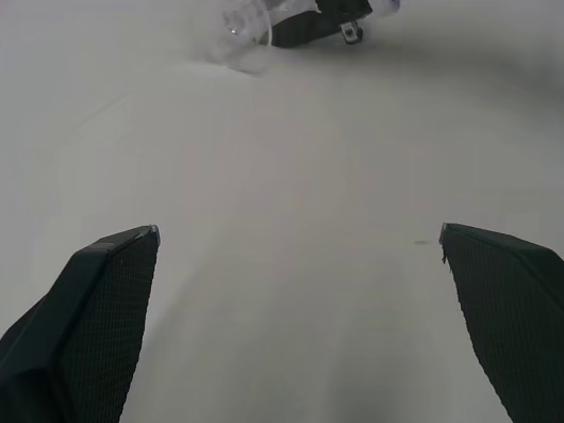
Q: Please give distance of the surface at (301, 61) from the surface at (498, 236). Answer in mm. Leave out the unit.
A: 268
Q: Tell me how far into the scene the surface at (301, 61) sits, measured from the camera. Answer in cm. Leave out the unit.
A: 32.6
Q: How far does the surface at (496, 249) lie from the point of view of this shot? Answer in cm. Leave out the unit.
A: 8.3
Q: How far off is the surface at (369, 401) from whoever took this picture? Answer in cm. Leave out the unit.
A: 15.2
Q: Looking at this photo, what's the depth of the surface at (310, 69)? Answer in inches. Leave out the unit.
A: 12.5
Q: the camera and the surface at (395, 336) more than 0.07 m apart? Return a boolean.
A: true
